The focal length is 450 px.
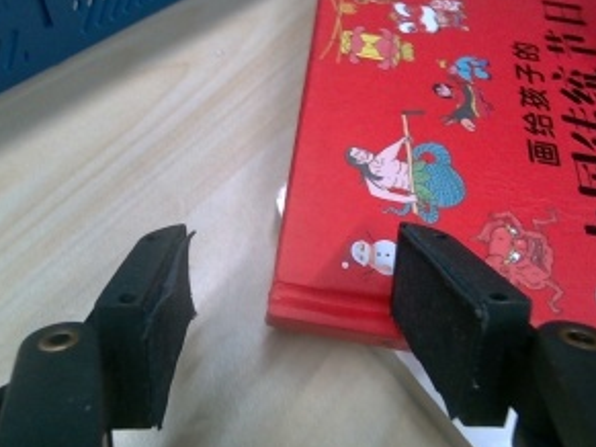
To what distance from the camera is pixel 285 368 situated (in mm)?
119

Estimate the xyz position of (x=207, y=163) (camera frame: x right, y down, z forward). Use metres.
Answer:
(-0.031, -0.020, 0.148)

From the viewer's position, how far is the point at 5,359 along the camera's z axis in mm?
106

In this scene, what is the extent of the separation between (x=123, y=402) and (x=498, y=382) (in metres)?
0.059

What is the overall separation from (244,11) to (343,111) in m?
0.091

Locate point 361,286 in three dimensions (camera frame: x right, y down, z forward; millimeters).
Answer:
(14, 14, 99)

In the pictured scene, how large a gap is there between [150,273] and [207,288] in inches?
2.05

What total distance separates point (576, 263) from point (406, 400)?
0.054 m

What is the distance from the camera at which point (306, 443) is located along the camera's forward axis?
111mm

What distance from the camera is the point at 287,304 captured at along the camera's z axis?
0.094 m

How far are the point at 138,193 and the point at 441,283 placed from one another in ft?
0.320

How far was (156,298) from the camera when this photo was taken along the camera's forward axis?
7.2cm

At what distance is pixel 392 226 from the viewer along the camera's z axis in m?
0.107

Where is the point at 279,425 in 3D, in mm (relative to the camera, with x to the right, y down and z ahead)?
(-5, 51, 112)

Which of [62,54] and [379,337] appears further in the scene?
[62,54]

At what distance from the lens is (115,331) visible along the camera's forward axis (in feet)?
0.215

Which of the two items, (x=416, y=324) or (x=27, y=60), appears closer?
(x=416, y=324)

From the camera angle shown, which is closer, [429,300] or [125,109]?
[429,300]

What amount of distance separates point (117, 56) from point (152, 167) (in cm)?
5.5

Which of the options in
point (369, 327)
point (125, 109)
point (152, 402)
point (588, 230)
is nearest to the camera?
point (152, 402)

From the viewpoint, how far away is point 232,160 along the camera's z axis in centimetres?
15.1

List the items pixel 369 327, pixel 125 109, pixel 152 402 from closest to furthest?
pixel 152 402 < pixel 369 327 < pixel 125 109

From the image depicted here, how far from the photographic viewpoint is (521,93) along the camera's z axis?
0.154 metres
